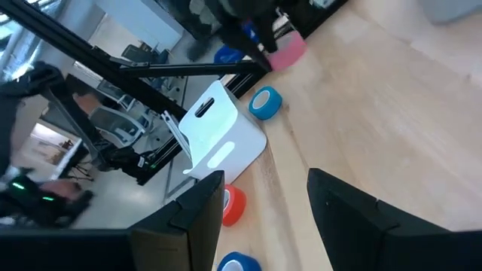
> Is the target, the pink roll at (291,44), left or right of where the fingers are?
right
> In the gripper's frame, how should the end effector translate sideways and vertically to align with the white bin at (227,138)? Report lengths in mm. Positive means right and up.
-34, -77
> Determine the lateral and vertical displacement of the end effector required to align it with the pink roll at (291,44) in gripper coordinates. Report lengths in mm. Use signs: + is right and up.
57, 57
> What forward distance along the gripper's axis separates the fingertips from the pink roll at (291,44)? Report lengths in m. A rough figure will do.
0.26
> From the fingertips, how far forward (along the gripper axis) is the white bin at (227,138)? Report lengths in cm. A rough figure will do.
25
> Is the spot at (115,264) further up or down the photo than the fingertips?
down
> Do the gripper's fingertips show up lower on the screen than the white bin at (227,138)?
yes
